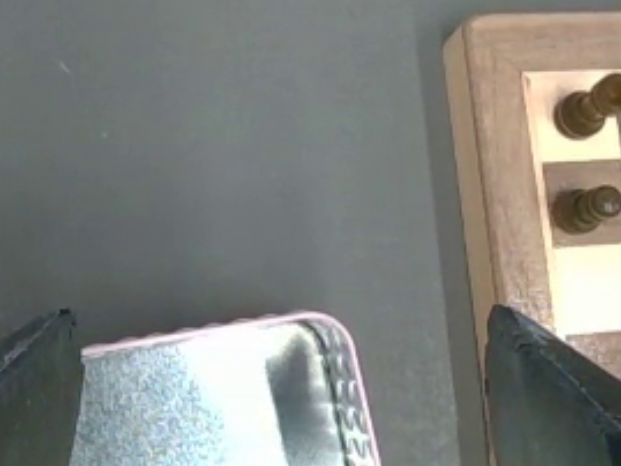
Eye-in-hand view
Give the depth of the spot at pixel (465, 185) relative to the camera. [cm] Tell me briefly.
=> Maybe 32.9cm.
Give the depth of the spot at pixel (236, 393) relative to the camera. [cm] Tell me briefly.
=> Maybe 30.8cm.
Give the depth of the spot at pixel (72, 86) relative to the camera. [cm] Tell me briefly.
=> Maybe 31.6cm.
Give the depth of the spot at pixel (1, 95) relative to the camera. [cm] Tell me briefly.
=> Maybe 31.1cm.
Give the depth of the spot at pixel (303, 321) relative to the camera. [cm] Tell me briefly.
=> Maybe 30.2cm.
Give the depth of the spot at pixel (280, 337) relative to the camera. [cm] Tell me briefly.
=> Maybe 31.3cm.
